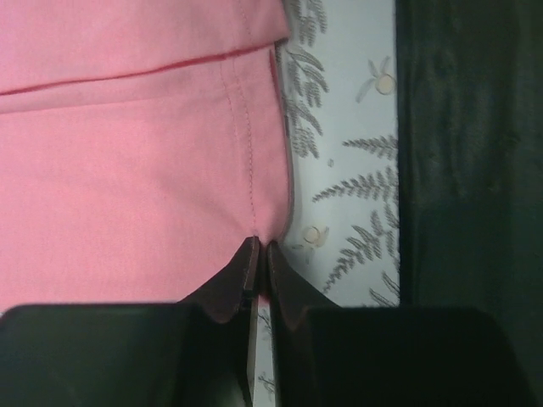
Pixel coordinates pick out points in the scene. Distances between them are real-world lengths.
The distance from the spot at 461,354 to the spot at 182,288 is 15 cm.
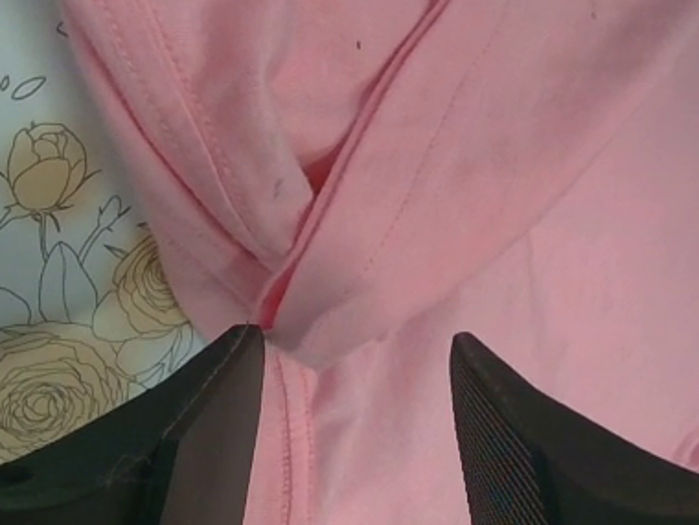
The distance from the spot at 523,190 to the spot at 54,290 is 12 cm.
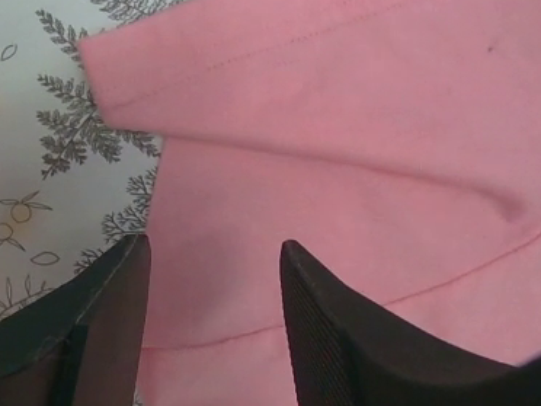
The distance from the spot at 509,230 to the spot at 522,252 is 1 cm.
